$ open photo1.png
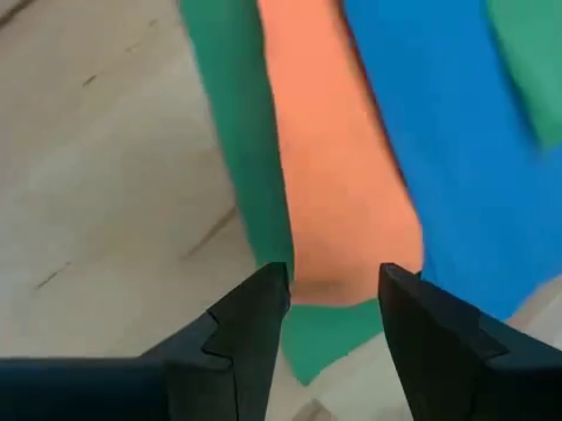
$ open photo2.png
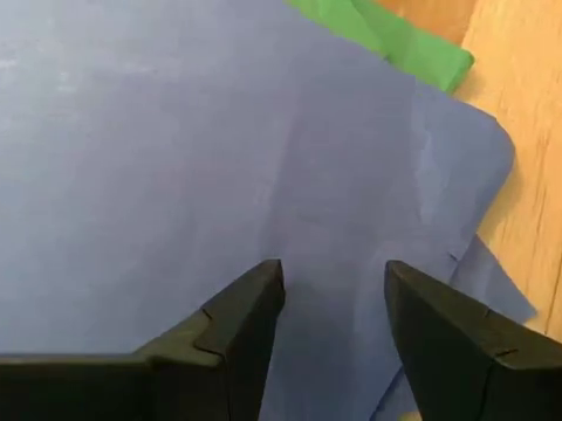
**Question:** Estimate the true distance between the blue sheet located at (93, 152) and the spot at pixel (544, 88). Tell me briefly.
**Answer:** Around 6.4 in, point to point.

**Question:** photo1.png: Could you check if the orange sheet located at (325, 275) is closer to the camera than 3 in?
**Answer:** no

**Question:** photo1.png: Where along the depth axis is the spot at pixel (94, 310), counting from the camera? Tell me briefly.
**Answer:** Roughly 4.2 in from the viewpoint.

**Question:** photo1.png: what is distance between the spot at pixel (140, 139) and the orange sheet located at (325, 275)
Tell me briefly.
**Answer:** About 2.9 in.

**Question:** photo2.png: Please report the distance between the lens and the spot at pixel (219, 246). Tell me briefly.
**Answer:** Somewhere near 4.7 in.

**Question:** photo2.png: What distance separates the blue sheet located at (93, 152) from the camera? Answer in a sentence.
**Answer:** I'd say 5.1 in.

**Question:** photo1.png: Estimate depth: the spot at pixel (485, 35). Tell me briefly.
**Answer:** 4.9 in from the camera.

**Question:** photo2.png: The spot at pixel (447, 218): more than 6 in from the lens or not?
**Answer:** no

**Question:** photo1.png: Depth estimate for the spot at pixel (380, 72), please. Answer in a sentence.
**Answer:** It's about 4.4 in away.

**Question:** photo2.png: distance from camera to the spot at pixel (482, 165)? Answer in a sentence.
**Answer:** The camera is 4.7 in from the spot at pixel (482, 165).

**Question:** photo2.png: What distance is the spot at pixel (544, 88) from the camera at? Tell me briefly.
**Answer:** 5.4 in, roughly.

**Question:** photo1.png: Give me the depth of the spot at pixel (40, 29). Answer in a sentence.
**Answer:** It's about 3.1 in away.

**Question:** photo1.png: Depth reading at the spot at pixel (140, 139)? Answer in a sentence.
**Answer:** The camera is 3.7 in from the spot at pixel (140, 139).

